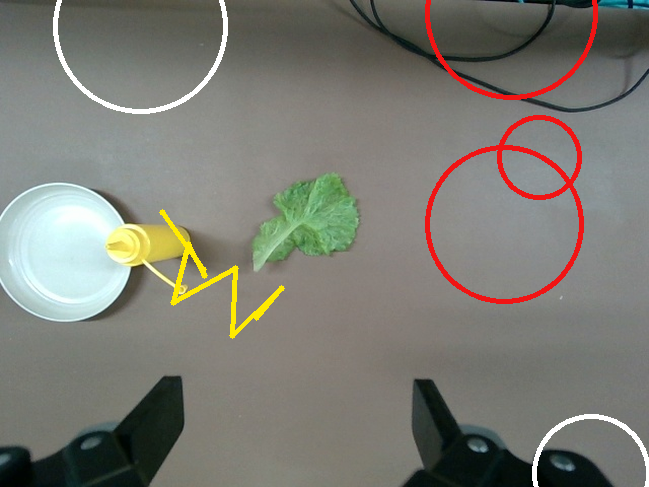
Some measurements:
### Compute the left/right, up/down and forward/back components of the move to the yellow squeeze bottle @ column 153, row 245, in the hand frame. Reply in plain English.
Estimate: 18.6 cm to the left, 2.7 cm up and 29.4 cm forward.

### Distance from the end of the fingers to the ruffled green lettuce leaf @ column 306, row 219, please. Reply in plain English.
40.3 cm.

